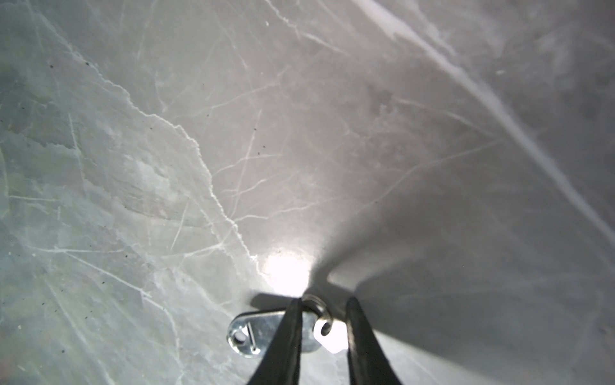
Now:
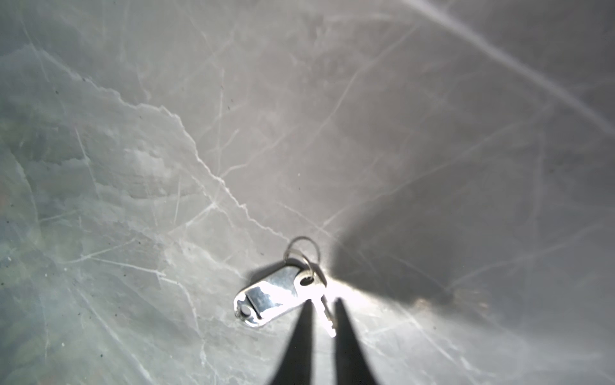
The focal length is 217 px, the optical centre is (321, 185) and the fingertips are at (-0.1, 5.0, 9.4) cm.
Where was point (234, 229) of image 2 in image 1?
[239, 277]
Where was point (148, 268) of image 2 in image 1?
[132, 284]
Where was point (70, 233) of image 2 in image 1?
[45, 220]
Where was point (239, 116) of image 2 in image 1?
[268, 165]
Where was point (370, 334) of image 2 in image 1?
out of view
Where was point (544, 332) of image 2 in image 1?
out of view
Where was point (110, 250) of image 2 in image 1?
[90, 252]
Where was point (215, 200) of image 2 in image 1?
[222, 241]
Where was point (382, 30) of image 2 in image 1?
[456, 132]
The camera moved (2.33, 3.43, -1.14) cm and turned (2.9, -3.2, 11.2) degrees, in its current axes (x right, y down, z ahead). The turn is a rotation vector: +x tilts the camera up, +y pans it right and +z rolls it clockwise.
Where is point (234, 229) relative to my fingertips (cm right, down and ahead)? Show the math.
Same point in image 1: (239, 277)
Lens distortion: small
With the camera's turn undone = (239, 277) rotated by (-2.9, 3.2, -11.2) degrees = (271, 302)
Parallax in y = 302 - 229 = 73 px
Pixels from centre = 302 - 185 = 117 px
Depth = (focal length · move down - pixels from centre · move ahead) / parallax = (217 · 3.43 - 117 · (-1.14)) / 73 = (744.31 - (-133.38)) / 73 = 877.69 / 73 = 12.0 cm
Right of the camera ≈ -4.9 cm
Down from the camera ≈ 2.3 cm
Offset = (right, down, depth) - fingertips = (-4.9, 2.3, 12.0) - (-0.1, 5.0, 9.4) = (-4.8, -2.7, 2.6) cm
Would closing now pinch that exact spot? no
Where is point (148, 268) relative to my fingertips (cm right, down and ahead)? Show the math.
Same point in image 1: (132, 284)
Lens distortion: small
With the camera's turn undone = (132, 284) rotated by (-2.9, 3.2, -11.2) degrees = (170, 326)
Parallax in y = 326 - 268 = 58 px
Pixels from centre = 326 - 185 = 141 px
Depth = (focal length · move down - pixels from centre · move ahead) / parallax = (217 · 3.43 - 141 · (-1.14)) / 58 = (744.31 - (-160.74)) / 58 = 905.05 / 58 = 15.6 cm
Right of the camera ≈ -12.6 cm
Down from the camera ≈ 5.6 cm
Offset = (right, down, depth) - fingertips = (-12.6, 5.6, 15.6) - (-0.1, 5.0, 9.4) = (-12.5, 0.6, 6.2) cm
Would closing now pinch that exact spot? no
